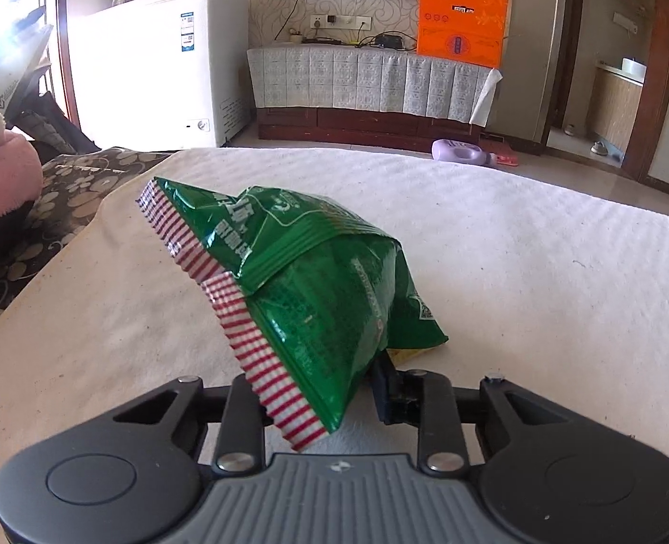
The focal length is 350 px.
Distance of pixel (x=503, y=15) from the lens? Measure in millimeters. 1135
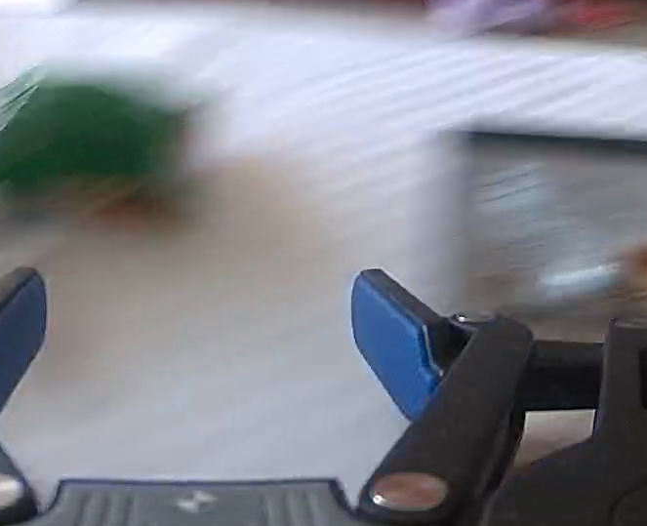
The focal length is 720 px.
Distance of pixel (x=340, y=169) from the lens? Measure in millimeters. 409
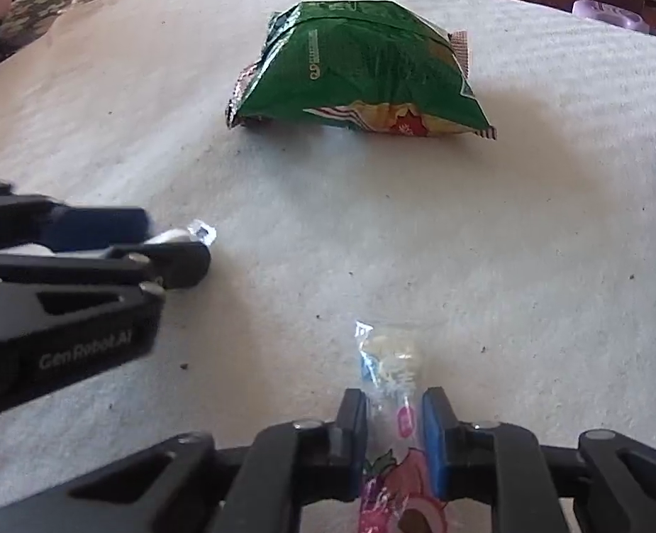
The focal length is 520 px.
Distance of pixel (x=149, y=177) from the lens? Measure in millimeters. 269
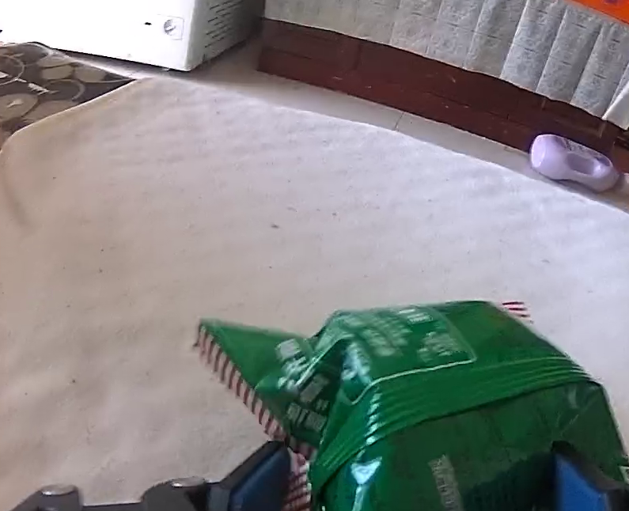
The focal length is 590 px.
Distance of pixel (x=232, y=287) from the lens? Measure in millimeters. 255
